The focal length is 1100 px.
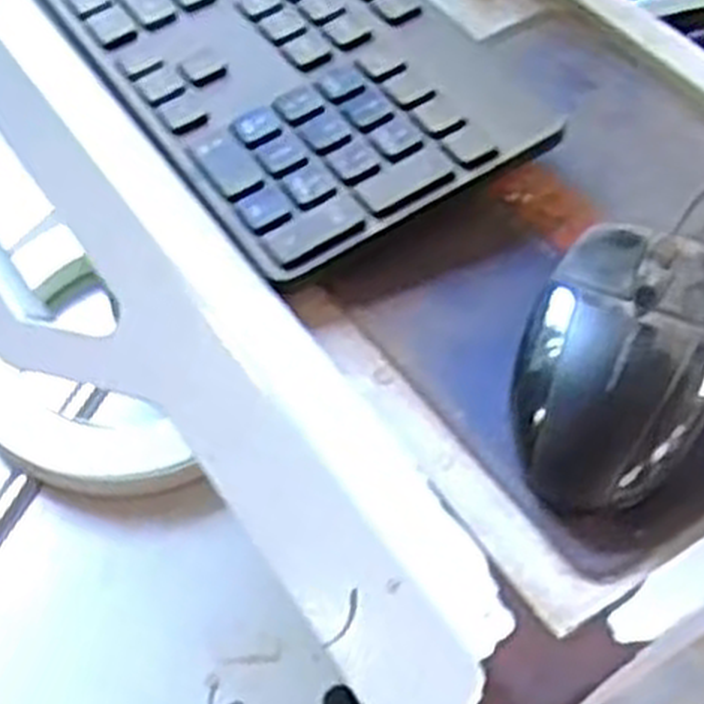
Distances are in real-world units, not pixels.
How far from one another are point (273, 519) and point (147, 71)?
0.195 metres

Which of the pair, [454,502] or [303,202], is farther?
[303,202]

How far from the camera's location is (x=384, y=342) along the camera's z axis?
37.4 centimetres

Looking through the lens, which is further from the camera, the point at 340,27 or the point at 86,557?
the point at 86,557

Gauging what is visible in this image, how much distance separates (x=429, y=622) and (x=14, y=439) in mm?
503

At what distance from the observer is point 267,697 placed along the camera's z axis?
64.8 centimetres

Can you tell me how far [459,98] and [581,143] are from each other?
0.058m

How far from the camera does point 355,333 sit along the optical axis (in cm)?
37.4

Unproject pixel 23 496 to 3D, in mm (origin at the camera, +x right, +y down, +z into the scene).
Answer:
(-219, 96, 727)

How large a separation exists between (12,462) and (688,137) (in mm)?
499

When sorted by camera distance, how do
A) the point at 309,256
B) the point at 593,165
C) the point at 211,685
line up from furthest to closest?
the point at 211,685, the point at 593,165, the point at 309,256

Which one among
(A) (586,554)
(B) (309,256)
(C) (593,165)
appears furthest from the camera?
(C) (593,165)

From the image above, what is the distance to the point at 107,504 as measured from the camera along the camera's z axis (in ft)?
2.382

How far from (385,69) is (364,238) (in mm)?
83

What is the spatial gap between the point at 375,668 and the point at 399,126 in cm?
19.4

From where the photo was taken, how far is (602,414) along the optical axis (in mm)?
328

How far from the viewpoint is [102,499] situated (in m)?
0.727

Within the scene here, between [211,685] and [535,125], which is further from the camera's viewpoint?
[211,685]

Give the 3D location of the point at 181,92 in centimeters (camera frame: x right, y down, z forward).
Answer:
(-6.7, -10.2, 42.4)

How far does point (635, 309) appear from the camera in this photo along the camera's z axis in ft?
1.109

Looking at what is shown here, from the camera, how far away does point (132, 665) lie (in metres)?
0.662

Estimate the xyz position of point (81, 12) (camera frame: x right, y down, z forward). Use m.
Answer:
(-0.114, -0.143, 0.453)

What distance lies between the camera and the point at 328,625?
32.8 cm
